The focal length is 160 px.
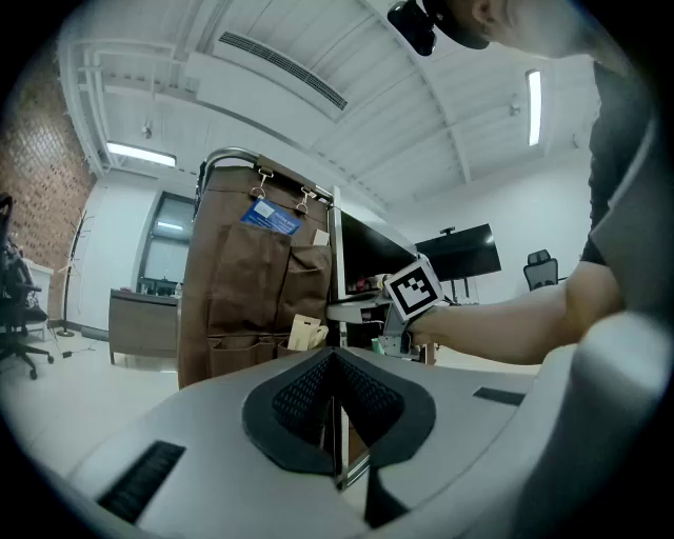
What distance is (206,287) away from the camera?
0.204m

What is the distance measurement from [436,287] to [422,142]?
10.299 ft

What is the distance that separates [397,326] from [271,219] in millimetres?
269

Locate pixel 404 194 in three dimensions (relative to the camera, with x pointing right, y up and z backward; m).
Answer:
(1.672, 1.825, -3.494)

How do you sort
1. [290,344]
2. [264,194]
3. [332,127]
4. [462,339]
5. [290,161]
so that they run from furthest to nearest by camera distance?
1. [290,161]
2. [332,127]
3. [264,194]
4. [290,344]
5. [462,339]

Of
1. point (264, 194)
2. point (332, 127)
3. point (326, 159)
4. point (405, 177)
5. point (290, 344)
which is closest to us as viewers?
point (290, 344)

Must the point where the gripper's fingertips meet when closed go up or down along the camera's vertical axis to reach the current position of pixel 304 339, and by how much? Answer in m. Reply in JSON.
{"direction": "down", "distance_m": 0.071}

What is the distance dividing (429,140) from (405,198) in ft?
5.543

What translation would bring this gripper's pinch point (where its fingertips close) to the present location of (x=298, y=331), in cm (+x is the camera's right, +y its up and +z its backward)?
(-7.3, -5.4, -14.8)

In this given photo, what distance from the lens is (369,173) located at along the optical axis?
2.860 meters

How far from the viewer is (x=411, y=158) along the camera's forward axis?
2441 mm

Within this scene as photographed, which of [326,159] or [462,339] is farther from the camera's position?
[326,159]

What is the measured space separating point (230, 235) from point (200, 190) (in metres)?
0.179

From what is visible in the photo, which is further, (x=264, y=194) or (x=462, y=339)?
(x=264, y=194)

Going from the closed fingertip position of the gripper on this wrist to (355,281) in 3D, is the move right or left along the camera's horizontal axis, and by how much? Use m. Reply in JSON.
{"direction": "right", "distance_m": 0.084}

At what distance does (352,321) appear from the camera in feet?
0.869

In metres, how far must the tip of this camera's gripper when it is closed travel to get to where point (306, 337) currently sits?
0.179

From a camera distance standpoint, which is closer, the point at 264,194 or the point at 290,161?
the point at 264,194

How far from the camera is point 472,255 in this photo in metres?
2.700

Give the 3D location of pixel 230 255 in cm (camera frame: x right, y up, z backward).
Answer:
(-16.3, 2.1, -21.7)

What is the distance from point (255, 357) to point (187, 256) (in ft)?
0.653

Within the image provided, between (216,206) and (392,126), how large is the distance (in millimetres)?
2781

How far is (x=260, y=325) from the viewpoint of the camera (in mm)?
257

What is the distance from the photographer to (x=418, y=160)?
247.0 cm

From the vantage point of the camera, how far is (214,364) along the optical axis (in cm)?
17.9

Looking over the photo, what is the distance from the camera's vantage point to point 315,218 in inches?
15.27

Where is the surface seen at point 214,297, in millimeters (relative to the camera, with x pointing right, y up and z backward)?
(-186, -44, -206)
